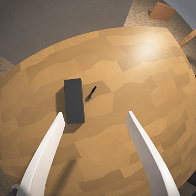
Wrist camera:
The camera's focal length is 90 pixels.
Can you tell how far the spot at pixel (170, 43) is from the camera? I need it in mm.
The distance from the camera to the spot at pixel (170, 43) is 275 millimeters.
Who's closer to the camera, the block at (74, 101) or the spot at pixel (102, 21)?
In this photo, of the block at (74, 101) and the spot at pixel (102, 21), the one closer to the camera is the block at (74, 101).
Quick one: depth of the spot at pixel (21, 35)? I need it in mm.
The distance between the lens and the spot at pixel (21, 35) is 331 millimeters.
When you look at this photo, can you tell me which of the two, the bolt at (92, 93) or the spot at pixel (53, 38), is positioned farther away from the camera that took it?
For the bolt at (92, 93) versus the spot at pixel (53, 38), the deeper object is the spot at pixel (53, 38).
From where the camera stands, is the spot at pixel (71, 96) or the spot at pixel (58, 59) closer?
Comparing the spot at pixel (71, 96) and the spot at pixel (58, 59), the smaller distance from the camera belongs to the spot at pixel (71, 96).
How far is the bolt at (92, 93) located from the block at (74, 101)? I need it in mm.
The actual distance between the bolt at (92, 93) and the block at (74, 101) is close to 46 millimeters.
